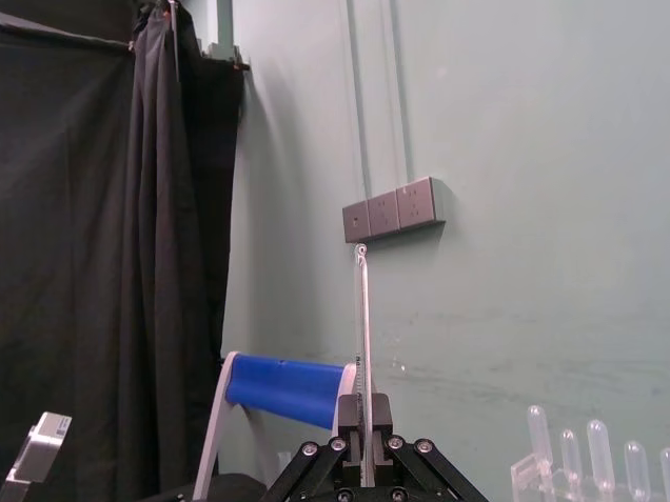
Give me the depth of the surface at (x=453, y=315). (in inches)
31.3 inches

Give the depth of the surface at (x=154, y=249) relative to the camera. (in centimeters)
106.1 centimeters

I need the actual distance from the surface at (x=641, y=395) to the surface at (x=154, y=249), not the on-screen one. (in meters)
1.035 meters

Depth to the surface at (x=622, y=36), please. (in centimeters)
59.4 centimeters

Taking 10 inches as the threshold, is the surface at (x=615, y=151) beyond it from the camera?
yes

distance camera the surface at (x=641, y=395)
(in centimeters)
55.6 centimeters

